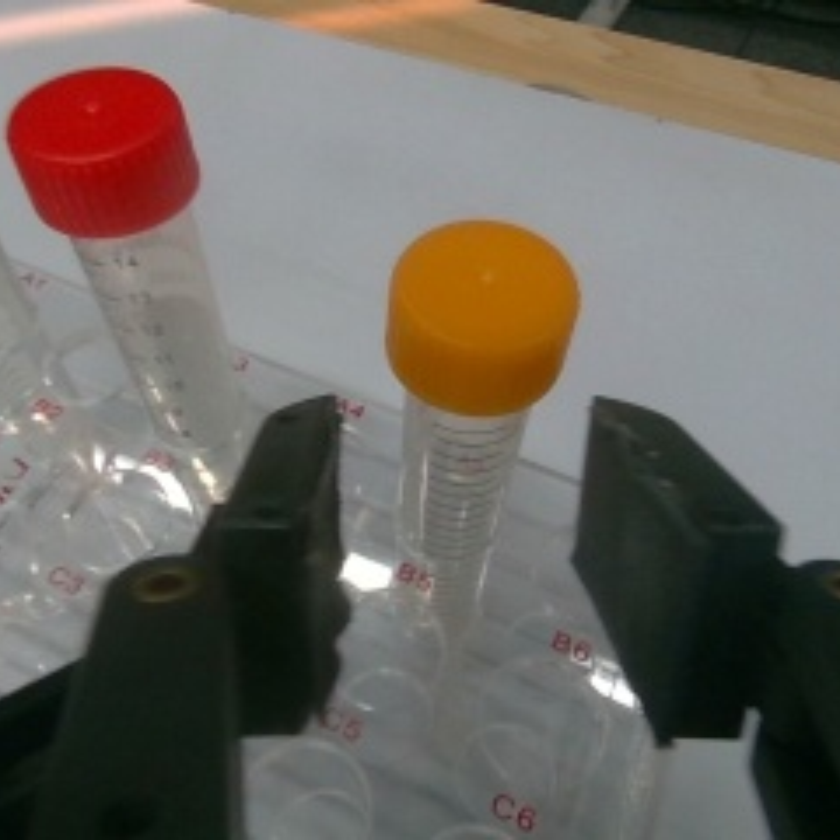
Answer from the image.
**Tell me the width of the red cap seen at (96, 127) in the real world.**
I'd put it at 2.0 cm.

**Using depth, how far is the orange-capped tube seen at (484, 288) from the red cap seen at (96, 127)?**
Somewhere around 4.9 cm.

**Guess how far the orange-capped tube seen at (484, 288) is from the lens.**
Looks like 8.1 cm.

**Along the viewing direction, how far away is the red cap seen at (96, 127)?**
Its depth is about 8.8 cm.

